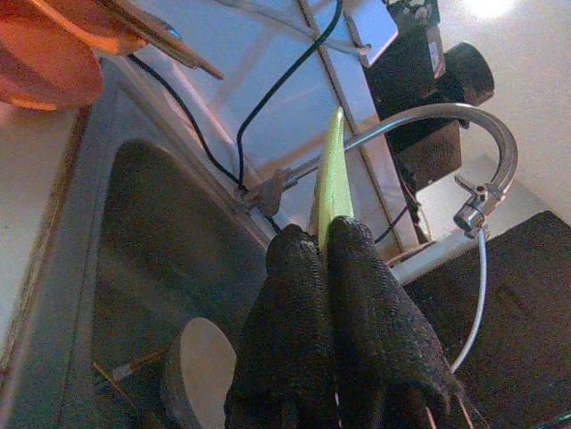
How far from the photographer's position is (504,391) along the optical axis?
20.34 inches

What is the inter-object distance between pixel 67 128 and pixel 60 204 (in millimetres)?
67

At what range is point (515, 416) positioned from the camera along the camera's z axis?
0.500 metres

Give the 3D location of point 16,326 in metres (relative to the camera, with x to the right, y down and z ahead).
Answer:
(-0.100, 0.040, 0.133)

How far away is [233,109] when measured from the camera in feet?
1.581

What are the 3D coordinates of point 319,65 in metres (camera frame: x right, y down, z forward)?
(0.042, -0.195, 0.468)

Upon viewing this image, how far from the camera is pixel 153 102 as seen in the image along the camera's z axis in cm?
39.7

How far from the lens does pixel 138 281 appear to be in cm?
48.4

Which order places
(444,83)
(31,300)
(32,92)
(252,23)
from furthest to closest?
(444,83)
(252,23)
(32,92)
(31,300)

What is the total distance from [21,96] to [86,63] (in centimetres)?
8.4

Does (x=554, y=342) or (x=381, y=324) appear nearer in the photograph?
(x=381, y=324)

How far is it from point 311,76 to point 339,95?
0.159 feet

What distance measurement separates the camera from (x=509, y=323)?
0.552 meters

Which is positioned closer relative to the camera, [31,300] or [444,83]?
[31,300]

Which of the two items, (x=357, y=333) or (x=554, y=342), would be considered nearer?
(x=357, y=333)

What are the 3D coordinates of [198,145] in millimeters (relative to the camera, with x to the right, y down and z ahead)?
(-117, -94, 478)

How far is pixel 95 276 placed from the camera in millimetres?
184

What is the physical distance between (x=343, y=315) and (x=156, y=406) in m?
0.451

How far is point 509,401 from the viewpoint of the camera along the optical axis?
50.9 centimetres

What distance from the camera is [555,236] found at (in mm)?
599

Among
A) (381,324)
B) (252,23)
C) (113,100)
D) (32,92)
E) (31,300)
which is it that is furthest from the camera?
(252,23)

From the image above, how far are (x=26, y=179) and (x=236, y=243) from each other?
14.07 inches

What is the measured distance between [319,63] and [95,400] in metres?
0.437
